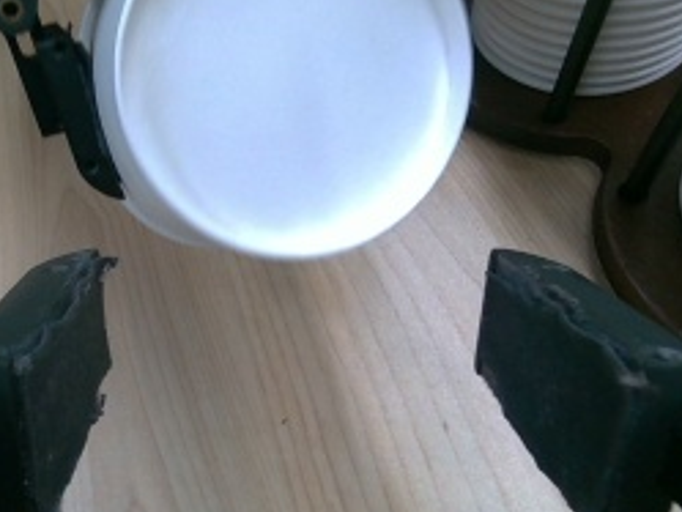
1. Could you work out the distance between the dark holder located at (655, 250) and the spot at pixel (475, 176)?
It comes to 6.0 centimeters.
2. please estimate depth for the spot at pixel (384, 242)
That's 21.0 centimeters.
3. Depth estimate for the spot at pixel (99, 477), please.
I'd say 17.4 centimeters.
4. Is the spot at pixel (368, 94) nearer the camera than the spot at pixel (173, 436) is? (yes/no)
yes
5. Tell me the distance between the camera and the dark holder located at (655, 250).
That's 19.1 centimeters.
